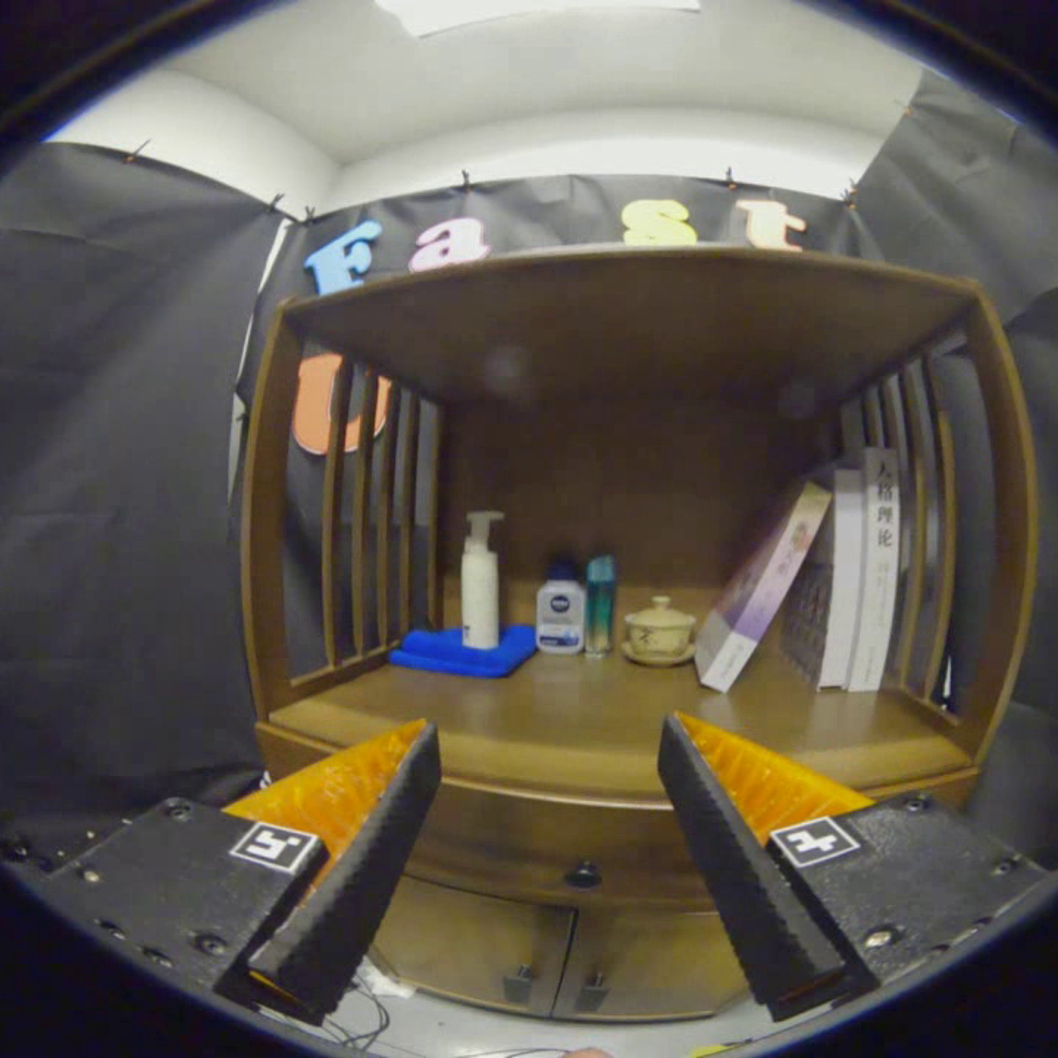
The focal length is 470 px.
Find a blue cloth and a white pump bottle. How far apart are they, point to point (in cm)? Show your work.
Blue cloth: pixel (431, 651), depth ≈ 48.1 cm
White pump bottle: pixel (476, 563), depth ≈ 54.2 cm
Offset across the image ≈ 11.4 cm
Depth offset = 54.2 - 48.1 = 6.1 cm
Total distance = √(offset across the image² + depth offset²) = √(11.4² + 6.1²) = 12.9 cm
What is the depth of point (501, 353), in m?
0.425
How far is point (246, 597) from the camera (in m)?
0.308
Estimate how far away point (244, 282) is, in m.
0.970
